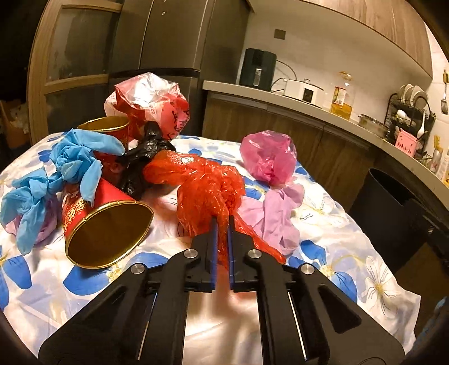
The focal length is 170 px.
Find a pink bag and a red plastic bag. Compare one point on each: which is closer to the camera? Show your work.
Pink bag: pixel (268, 156), depth ≈ 27.2 cm
Red plastic bag: pixel (208, 185), depth ≈ 12.6 cm
Depths: 12.6 < 27.2
Closer: red plastic bag
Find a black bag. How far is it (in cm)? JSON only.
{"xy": [143, 157], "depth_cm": 15.7}
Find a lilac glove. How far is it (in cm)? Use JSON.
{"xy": [276, 213], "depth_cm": 16.6}
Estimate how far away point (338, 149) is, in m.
0.69
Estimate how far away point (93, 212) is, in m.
0.09
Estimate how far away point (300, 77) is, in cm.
102.7
